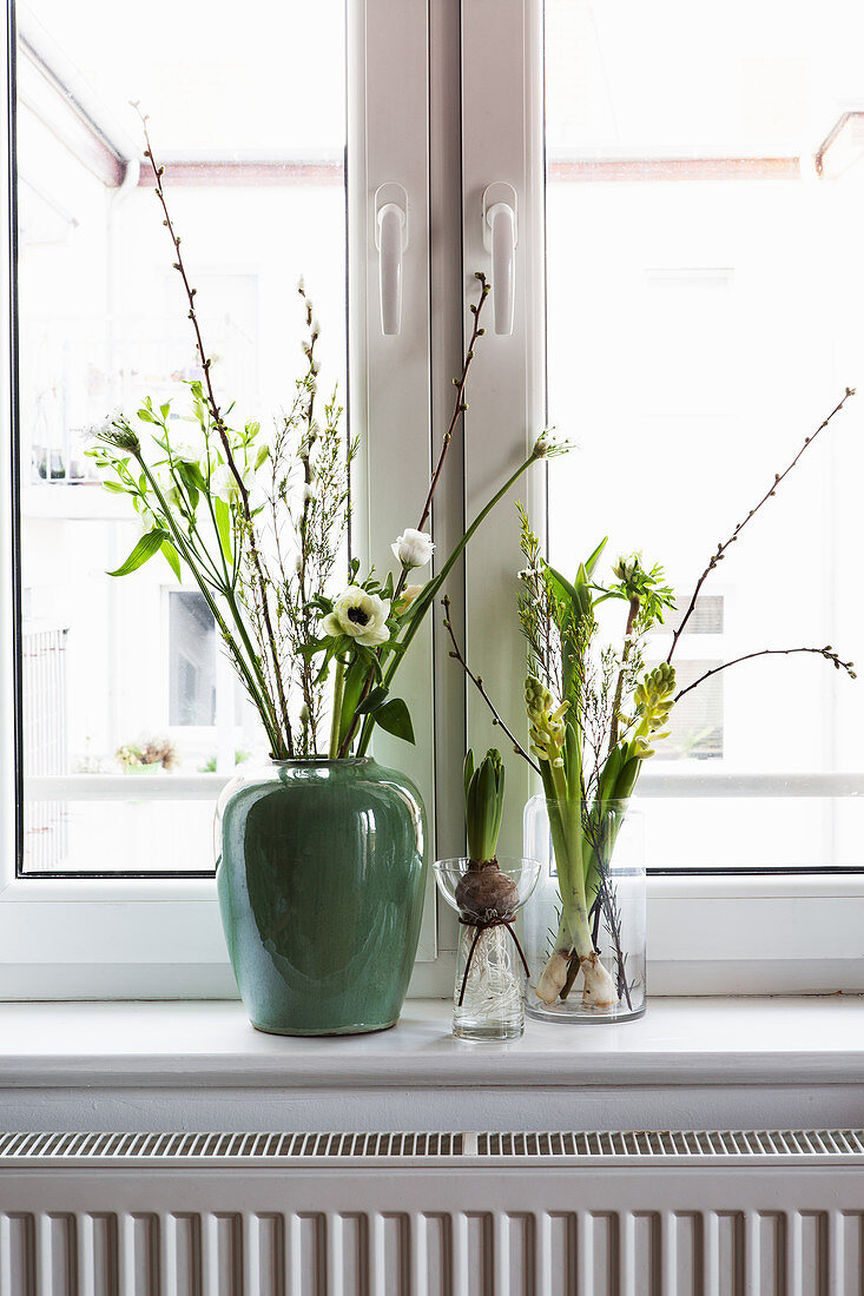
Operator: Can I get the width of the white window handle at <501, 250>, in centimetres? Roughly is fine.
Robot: Something like 3 centimetres.
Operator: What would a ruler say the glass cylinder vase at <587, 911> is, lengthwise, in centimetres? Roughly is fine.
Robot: It measures roughly 20 centimetres.
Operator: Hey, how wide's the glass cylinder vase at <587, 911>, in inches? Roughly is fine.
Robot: It's about 4 inches across.
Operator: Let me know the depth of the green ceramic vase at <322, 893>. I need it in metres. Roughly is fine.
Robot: The green ceramic vase at <322, 893> sits about 1.61 metres away.
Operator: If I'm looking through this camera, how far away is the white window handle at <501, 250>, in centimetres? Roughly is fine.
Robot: Estimated at 173 centimetres.
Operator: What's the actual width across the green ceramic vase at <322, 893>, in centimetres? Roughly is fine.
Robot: Best guess: 18 centimetres.
